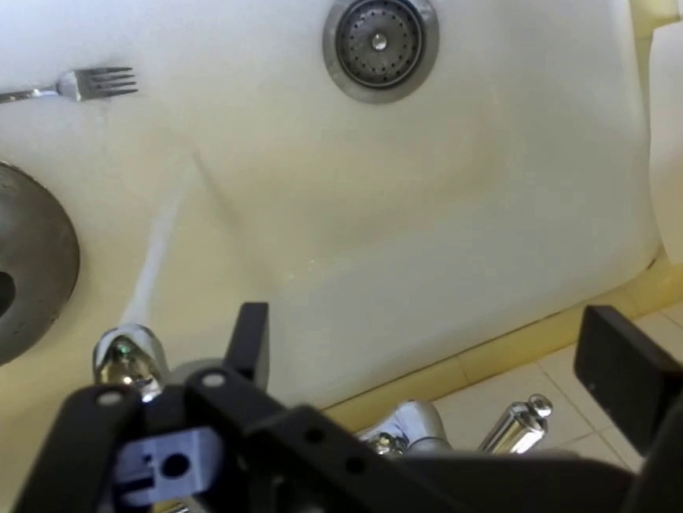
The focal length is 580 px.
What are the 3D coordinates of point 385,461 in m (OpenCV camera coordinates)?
(0.007, 0.030, 0.086)

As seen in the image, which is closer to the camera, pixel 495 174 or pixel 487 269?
pixel 487 269

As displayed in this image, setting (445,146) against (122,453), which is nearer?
(122,453)

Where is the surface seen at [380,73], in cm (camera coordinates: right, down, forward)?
(3.7, -17.6, 56.3)

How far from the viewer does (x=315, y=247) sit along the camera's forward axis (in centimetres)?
61.0

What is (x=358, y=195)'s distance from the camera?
1.968ft

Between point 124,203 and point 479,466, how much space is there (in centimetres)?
53.0

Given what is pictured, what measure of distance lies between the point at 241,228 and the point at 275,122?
0.369 feet

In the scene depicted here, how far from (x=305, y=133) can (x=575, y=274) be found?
279 millimetres

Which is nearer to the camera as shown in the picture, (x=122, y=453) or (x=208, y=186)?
(x=122, y=453)

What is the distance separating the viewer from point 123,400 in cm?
10.4

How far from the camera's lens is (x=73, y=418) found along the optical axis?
0.099m

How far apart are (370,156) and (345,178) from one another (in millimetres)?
34

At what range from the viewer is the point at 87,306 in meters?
0.591

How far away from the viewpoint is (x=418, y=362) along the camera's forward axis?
1.654 ft

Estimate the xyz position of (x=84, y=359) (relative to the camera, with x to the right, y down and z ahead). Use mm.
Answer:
(-278, 112, 609)

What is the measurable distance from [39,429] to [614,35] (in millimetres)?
624

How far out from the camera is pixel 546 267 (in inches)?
20.28

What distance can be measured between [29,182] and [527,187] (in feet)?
1.593

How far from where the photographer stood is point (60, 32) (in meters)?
0.495

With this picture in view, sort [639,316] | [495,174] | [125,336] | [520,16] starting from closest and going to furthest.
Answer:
[125,336] < [639,316] < [520,16] < [495,174]

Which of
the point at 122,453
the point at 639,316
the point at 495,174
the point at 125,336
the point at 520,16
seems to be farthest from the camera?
the point at 495,174

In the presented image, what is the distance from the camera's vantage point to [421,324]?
1.692ft
